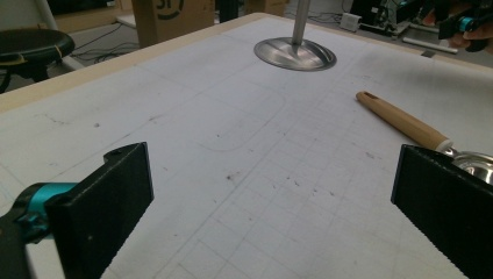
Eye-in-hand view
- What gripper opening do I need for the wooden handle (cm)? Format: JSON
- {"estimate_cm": 2.1}
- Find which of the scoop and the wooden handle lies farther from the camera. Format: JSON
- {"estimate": "wooden handle"}
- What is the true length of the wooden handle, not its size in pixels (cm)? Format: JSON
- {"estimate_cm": 12.1}
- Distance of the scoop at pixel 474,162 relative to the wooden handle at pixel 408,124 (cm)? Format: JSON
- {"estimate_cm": 6.7}
